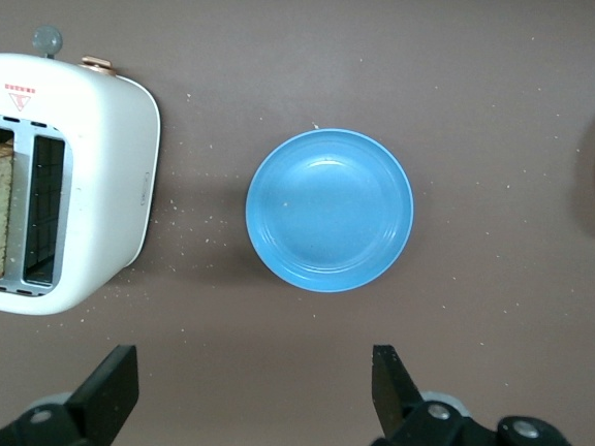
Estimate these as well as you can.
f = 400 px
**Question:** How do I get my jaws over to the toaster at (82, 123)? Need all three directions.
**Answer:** 5.9 inches to the left, 4.4 inches up and 6.5 inches forward in the gripper frame.

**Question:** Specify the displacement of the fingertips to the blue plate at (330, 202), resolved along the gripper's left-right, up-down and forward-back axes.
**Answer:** I'd say 2.7 inches to the right, 1.3 inches up and 13.1 inches forward.

